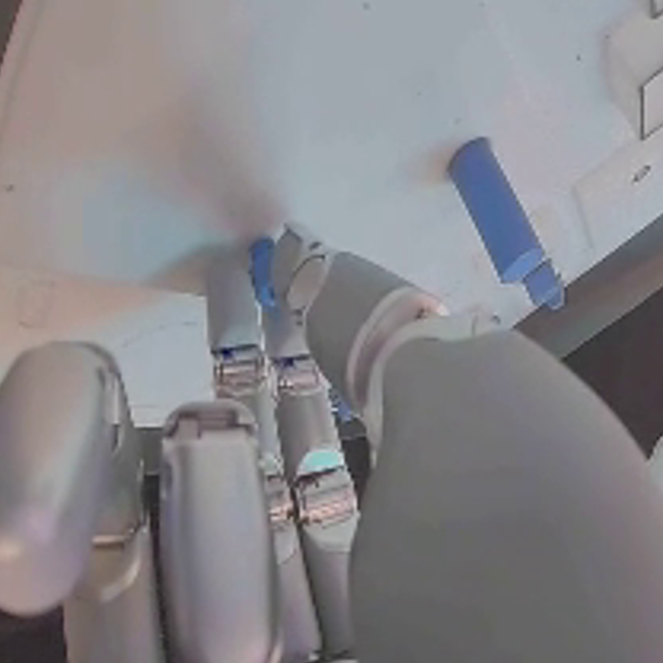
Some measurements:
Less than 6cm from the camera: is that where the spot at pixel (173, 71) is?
no
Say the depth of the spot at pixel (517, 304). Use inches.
12.5
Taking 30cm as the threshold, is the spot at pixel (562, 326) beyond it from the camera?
yes
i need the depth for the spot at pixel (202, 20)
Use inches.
3.5
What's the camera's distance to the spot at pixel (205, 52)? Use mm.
95
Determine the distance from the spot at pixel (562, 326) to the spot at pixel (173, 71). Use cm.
50.8
